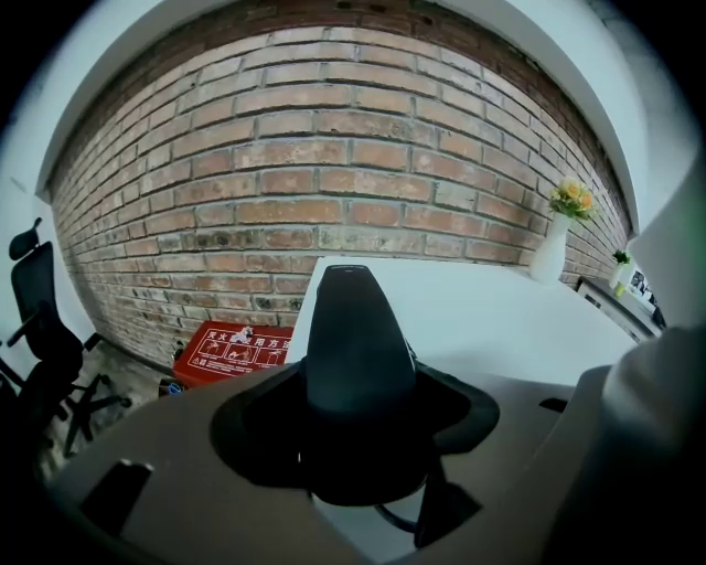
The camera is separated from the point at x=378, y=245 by 354 millimeters.
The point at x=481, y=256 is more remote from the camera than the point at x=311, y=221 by 62 millimeters.
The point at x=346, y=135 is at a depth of 248 millimeters.
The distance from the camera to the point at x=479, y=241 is 362 millimeters.
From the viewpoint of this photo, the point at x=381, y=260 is 356 millimeters away.
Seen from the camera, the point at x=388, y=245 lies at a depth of 356 millimeters.
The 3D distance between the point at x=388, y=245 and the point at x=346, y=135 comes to 236 millimeters.
